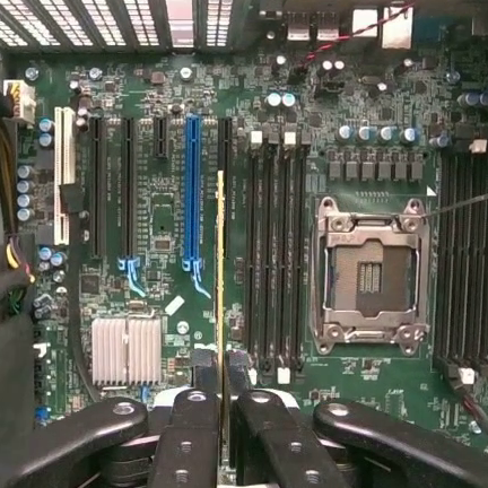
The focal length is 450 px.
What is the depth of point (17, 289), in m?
0.261
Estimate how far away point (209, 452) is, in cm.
8.3
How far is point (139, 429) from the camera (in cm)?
9.5
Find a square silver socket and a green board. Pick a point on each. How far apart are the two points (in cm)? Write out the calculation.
Square silver socket: at (372, 278), depth ≈ 28.8 cm
Green board: at (159, 223), depth ≈ 29.2 cm
Offset across the image ≈ 14.3 cm
Depth offset = 29.2 − 28.8 = 0.4 cm
Distance = √(offset across the image² + depth offset²) = √(14.3² + 0.4²) = 14.3 cm
